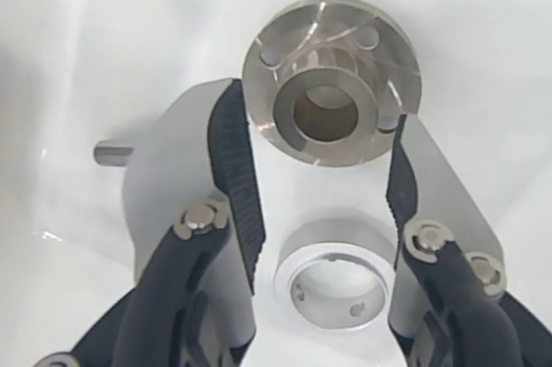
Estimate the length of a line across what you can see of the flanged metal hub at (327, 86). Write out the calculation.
Real size ≈ 5.2 cm
Edge pixels: (282, 151), (380, 11)
Size in pixels = √((380 - 282)² + (151 - 11)²) = 171 px
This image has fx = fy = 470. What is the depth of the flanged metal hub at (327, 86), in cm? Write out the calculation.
Depth = focal length · real size / size in pixels = 470 · 5.2 / 171 = 14.3 cm
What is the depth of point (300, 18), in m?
0.142
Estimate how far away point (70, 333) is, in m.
0.223
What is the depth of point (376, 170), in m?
0.169
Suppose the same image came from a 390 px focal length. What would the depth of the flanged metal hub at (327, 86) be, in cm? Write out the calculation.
Depth = focal length · real size / size in pixels = 390 · 5.2 / 171 = 11.9 cm
